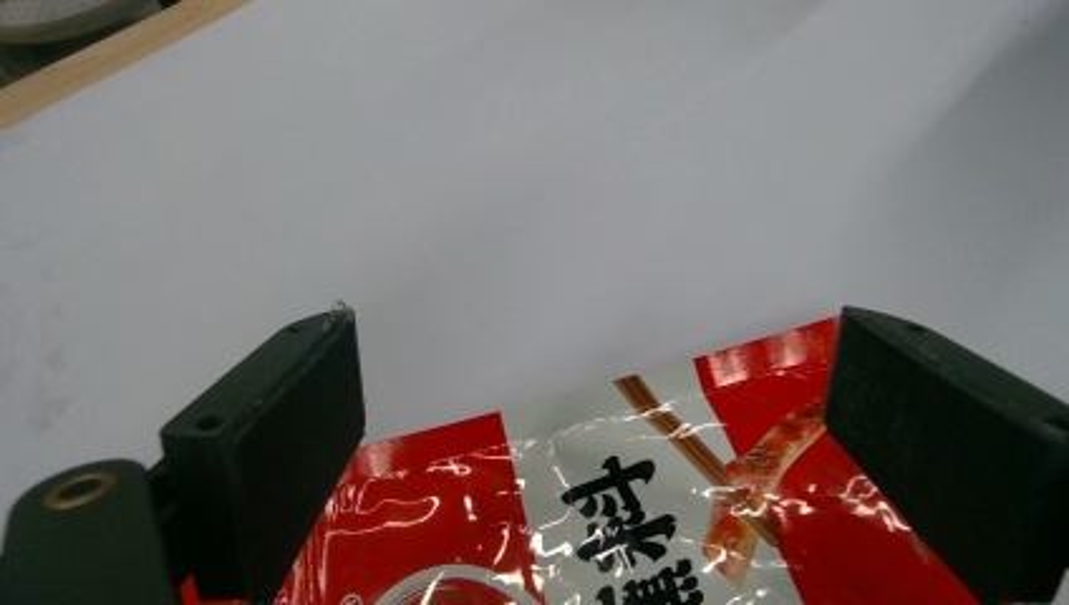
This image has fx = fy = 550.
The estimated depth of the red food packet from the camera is fourteen centimetres.
